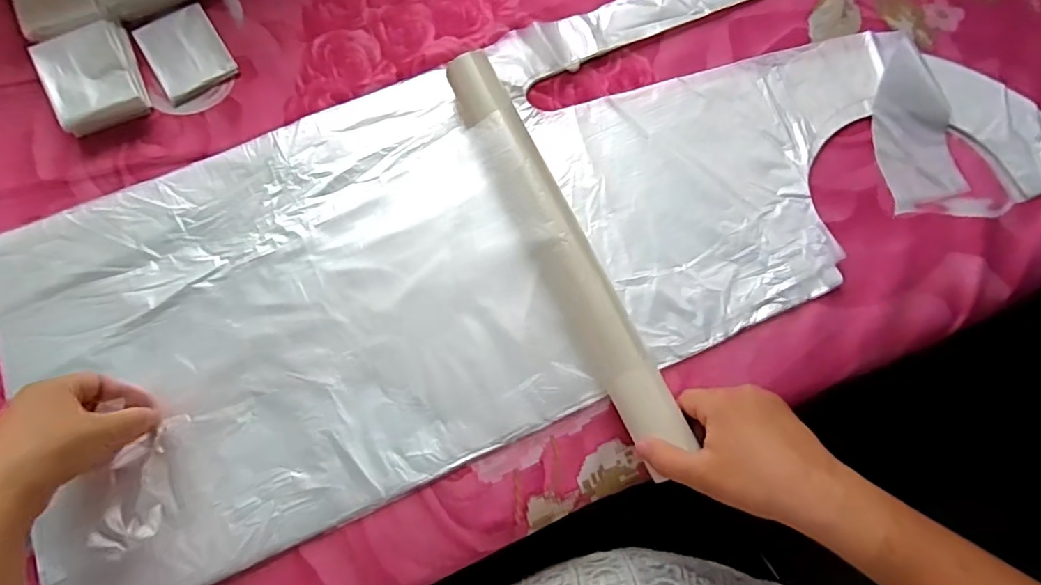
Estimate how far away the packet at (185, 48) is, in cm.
49.6
